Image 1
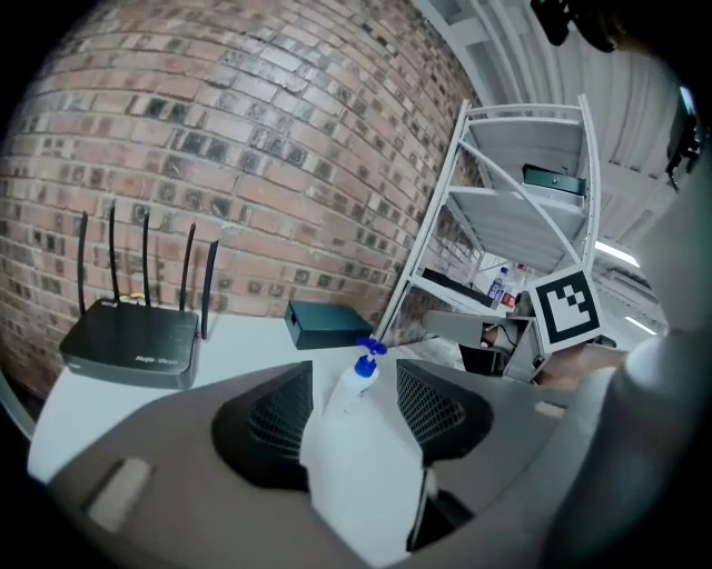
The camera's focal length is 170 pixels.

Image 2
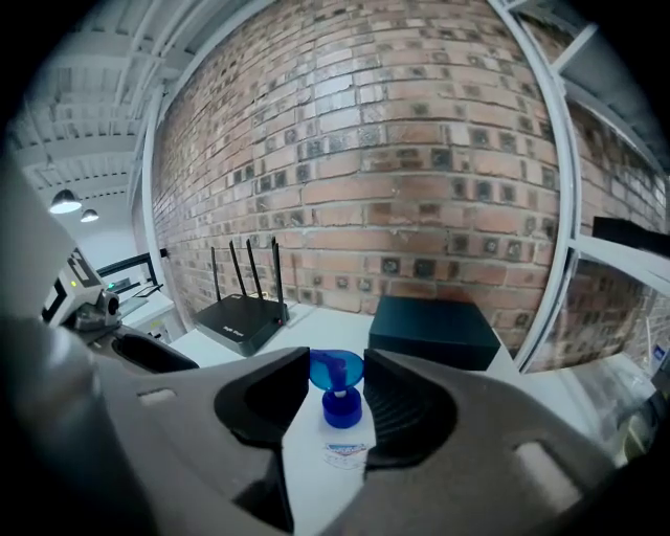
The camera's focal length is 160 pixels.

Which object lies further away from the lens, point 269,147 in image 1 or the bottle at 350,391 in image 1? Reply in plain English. That's point 269,147 in image 1.
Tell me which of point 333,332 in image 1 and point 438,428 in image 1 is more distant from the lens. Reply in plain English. Point 333,332 in image 1.
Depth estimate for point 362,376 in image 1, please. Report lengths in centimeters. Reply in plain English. I'd say 23.1 cm.
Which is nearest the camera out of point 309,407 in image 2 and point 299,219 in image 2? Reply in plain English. Point 309,407 in image 2, by the look of it.
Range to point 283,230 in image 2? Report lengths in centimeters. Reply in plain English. Roughly 46.0 cm.
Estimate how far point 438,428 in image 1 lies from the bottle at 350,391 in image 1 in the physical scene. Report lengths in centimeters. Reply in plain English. Roughly 20.6 cm in a straight line.
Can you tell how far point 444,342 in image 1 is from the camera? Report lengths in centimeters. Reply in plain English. The depth is 123.8 cm.
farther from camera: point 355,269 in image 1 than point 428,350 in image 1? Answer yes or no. No.
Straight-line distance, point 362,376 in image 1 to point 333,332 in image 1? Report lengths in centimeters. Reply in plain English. Roughly 21.9 cm.
